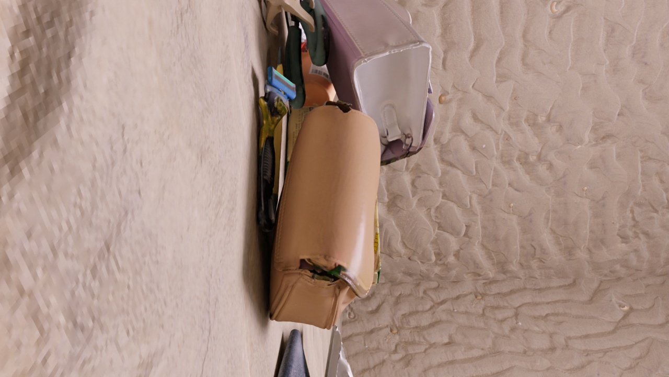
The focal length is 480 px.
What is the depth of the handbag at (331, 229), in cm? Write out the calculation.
Opposite edges: (345, 104), (316, 326)
True span across the line of sight: about 21.4 cm
Span in the image = sqrt((345 - 316)^2 + (326 - 104)^2) = 224 px
Distance from the camera = focal length * true span / span in the image = 480 * 21.4 / 224 = 45.9 cm
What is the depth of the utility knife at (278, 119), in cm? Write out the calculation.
Opposite edges: (278, 47), (278, 200)
True span across the line of sight: about 15.4 cm
Span in the image = 200 - 47 = 153 px
Distance from the camera = focal length * true span / span in the image = 480 * 15.4 / 153 = 48.3 cm
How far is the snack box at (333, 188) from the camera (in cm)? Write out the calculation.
Opposite edges: (340, 103), (324, 289)
True span across the line of sight: about 23.8 cm
Span in the image = sqrt((340 - 324)^2 + (289 - 103)^2) = 187 px
Distance from the camera = focal length * true span / span in the image = 480 * 23.8 / 187 = 61.1 cm
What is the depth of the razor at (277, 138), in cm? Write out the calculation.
Opposite edges: (279, 72), (258, 225)
True span across the line of sight: about 13.7 cm
Span in the image = sqrt((279 - 258)^2 + (225 - 72)^2) = 154 px
Distance from the camera = focal length * true span / span in the image = 480 * 13.7 / 154 = 42.7 cm
